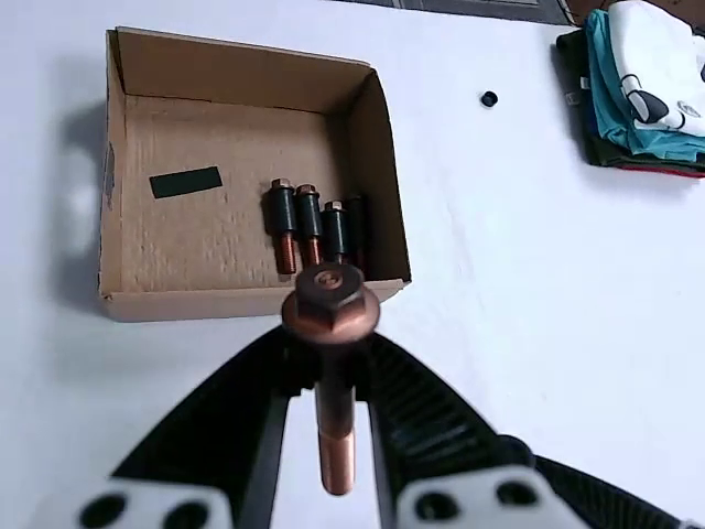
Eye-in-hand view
- the copper bolt at (336,442) distance to camera (centimetres): 14.3
- farther from viewpoint the point at (532,237) vs the point at (648,176): point at (648,176)
- closer one (the point at (26,267), the point at (485,402)): point at (26,267)
- depth at the point at (673,81) (centimetres): 54.7
- the point at (539,309) depth value (centimetres): 45.8
- camera-to-point at (220,492) distance (centimetres): 7.9
